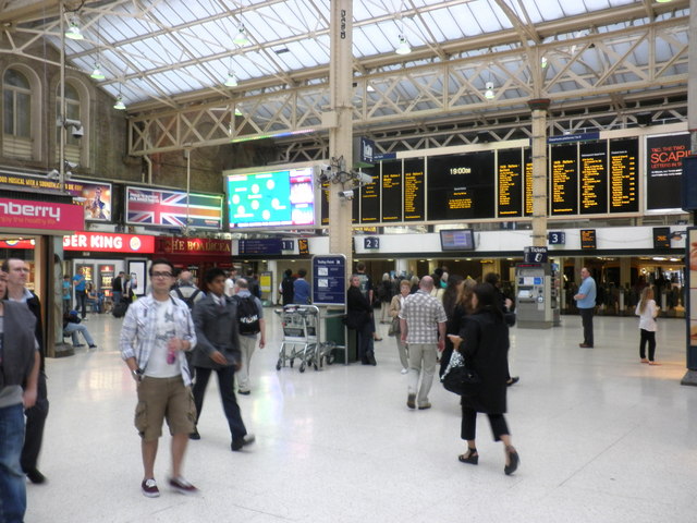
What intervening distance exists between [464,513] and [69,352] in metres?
9.24

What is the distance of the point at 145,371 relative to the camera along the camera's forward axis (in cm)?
414

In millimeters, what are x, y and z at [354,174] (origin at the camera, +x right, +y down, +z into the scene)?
(102, -1476, 11016)

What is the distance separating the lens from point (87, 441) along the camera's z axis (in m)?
5.58

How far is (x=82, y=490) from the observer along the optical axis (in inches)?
170

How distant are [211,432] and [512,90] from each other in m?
19.7

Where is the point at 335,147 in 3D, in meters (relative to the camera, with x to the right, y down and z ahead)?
(-0.22, -1.97, 11.20)

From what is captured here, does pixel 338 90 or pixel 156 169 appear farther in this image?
pixel 156 169

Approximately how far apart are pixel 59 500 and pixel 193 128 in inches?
825

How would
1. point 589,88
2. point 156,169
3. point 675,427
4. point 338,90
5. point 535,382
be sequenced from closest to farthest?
point 675,427 → point 535,382 → point 338,90 → point 589,88 → point 156,169

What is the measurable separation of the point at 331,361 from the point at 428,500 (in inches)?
254

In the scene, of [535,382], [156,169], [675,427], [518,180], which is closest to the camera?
[675,427]

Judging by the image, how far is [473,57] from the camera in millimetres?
17250

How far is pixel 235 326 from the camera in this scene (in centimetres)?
534

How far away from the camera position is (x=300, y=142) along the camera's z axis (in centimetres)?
3031

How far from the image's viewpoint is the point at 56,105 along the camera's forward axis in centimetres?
2306

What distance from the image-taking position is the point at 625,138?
61.5ft

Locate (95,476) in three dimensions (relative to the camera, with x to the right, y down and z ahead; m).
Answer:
(-1.81, 1.54, 4.62)

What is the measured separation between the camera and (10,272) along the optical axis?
432 cm

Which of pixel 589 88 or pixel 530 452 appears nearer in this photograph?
pixel 530 452

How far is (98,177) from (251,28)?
31.0 ft

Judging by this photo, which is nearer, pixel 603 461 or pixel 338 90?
pixel 603 461

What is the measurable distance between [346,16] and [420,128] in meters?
15.8
